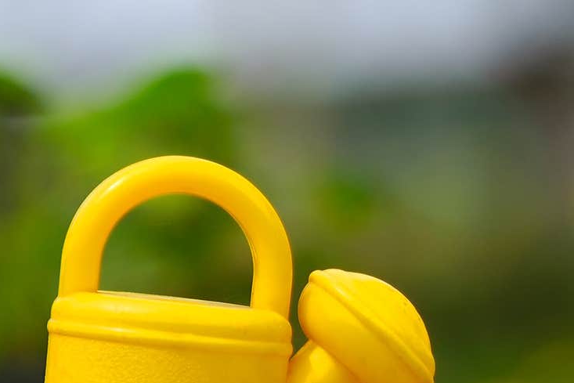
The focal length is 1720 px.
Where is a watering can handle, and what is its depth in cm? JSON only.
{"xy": [193, 185], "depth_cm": 47.1}
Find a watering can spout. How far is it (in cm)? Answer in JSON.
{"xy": [350, 358], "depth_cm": 47.4}
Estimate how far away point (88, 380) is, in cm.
46.1
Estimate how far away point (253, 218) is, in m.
0.475
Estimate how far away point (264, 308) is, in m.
0.474
